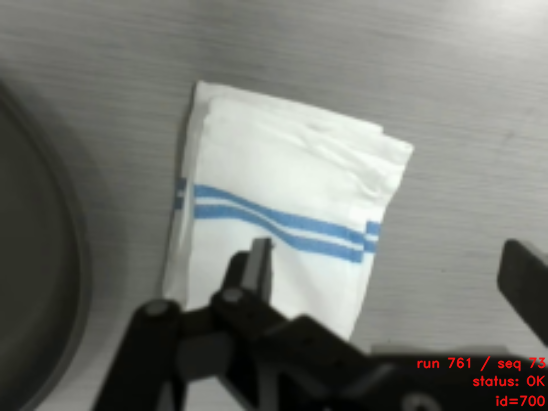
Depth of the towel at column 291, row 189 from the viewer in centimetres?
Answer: 29 centimeters.
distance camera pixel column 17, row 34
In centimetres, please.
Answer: 27 centimeters.
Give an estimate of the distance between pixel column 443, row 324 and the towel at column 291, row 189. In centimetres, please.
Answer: 19 centimeters.
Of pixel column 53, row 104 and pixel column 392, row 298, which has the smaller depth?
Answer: Pixel column 53, row 104.
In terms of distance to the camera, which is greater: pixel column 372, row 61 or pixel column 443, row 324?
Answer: Pixel column 443, row 324.
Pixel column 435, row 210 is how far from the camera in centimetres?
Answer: 32 centimeters.
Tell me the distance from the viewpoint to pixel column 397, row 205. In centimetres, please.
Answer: 32 centimeters.
